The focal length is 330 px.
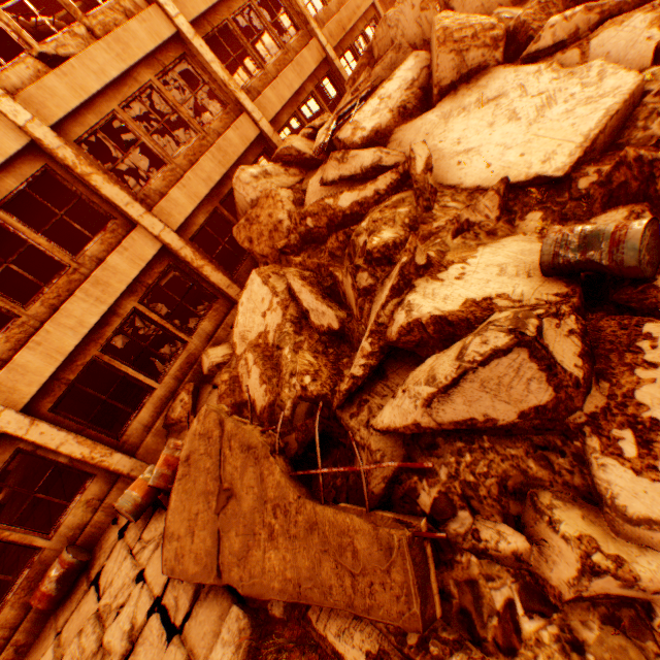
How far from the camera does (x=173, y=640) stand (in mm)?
4195

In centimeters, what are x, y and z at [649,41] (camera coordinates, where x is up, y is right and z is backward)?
(467, 517, -534)

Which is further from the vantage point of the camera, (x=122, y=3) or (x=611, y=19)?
(x=122, y=3)

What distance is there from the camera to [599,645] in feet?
7.69

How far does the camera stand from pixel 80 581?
6.62m

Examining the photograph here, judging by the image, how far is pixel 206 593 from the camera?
4.41 metres

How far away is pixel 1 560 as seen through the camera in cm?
955

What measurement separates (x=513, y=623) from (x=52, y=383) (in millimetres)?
8493

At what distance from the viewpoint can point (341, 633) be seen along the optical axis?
3.12 meters

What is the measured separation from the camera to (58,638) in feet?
19.4

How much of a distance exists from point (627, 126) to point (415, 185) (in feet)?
10.4

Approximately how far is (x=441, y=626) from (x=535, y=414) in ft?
6.65

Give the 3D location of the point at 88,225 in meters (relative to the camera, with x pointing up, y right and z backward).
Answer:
(4.31, -9.97, -13.60)

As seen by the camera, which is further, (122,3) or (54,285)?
(122,3)

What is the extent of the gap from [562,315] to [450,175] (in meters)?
4.08

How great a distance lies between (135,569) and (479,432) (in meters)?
6.23

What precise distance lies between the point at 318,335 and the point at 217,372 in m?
3.94

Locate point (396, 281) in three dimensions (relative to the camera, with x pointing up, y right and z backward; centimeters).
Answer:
(59, 81, -401)

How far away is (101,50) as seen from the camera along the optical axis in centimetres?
761

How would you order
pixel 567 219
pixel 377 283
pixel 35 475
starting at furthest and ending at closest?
pixel 35 475 → pixel 567 219 → pixel 377 283

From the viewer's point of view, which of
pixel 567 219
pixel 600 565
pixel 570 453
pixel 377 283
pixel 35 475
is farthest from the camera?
pixel 35 475

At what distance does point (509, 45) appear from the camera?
7.01 meters

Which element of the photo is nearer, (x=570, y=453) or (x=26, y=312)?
(x=570, y=453)
